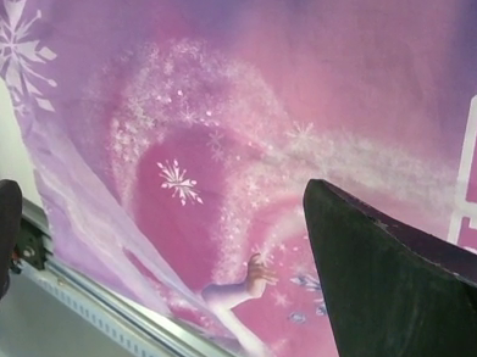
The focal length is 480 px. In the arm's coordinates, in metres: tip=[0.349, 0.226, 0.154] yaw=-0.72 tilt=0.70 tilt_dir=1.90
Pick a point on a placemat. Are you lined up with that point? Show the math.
Placemat: at (271, 68)
Going straight down, the gripper lands at: (318, 52)
Offset right in the image ≈ -0.024 m
Offset up in the image ≈ -0.016 m
Image right, in the arm's axes = (cos(yaw), sin(yaw)) = (cos(-0.72), sin(-0.72)) = (0.752, -0.659)
Image up, in the arm's axes = (-sin(yaw), cos(yaw)) = (0.659, 0.752)
Move = offset right × image right + offset up × image up = -0.024 × (0.752, -0.659) + (-0.016) × (0.659, 0.752) = (-0.029, 0.004) m
Target = tip + move = (0.349, 0.226) + (-0.029, 0.004) = (0.320, 0.230) m
Distance to move = √((-0.029)² + 0.004²) = 0.029 m
Lined up (within 0.02 m)? 0.029 ≥ 0.02, so no
